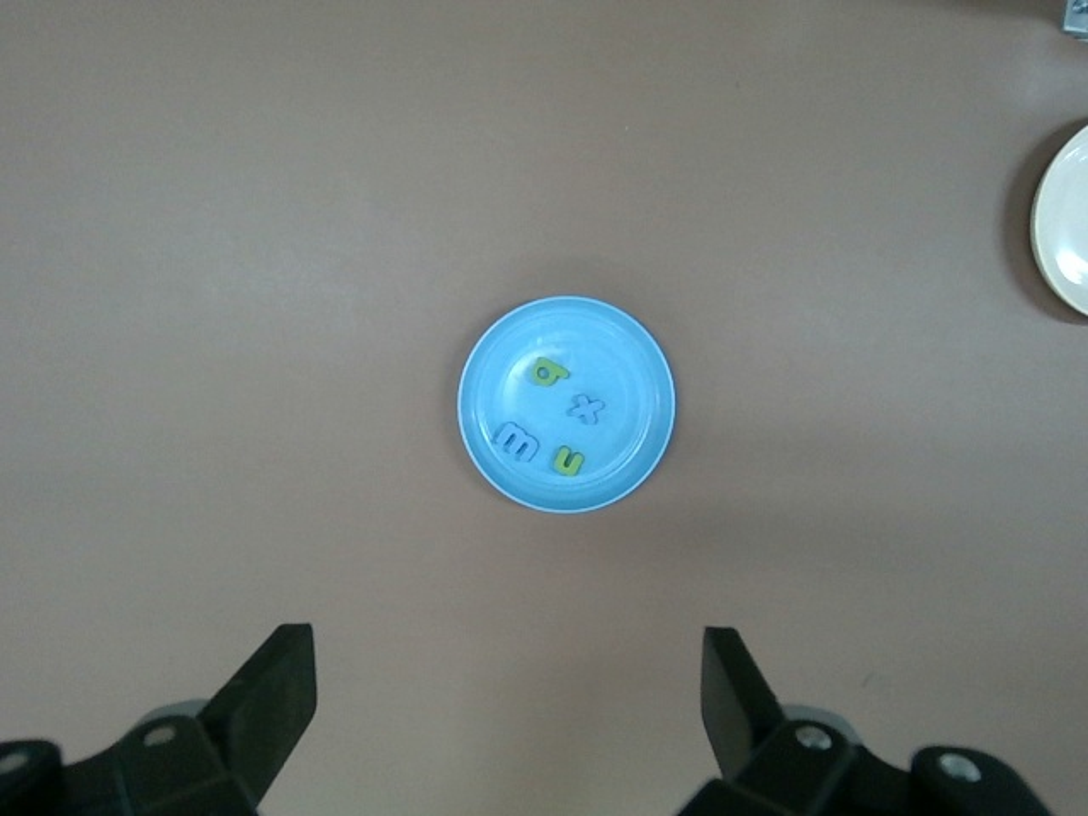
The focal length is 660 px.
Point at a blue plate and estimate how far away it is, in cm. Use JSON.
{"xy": [631, 364], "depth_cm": 62.0}
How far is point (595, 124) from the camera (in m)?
0.604
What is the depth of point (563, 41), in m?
0.595
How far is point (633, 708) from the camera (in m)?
0.664
